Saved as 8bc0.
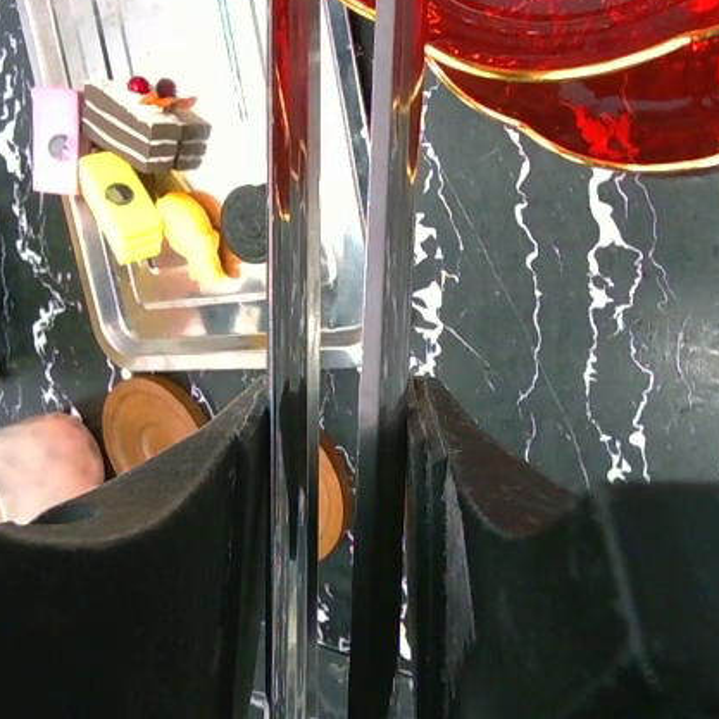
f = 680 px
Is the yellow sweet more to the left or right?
left

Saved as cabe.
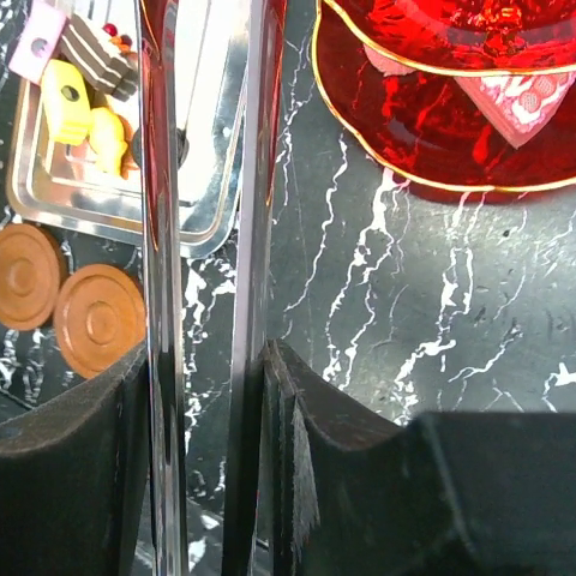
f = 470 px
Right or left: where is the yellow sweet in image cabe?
left

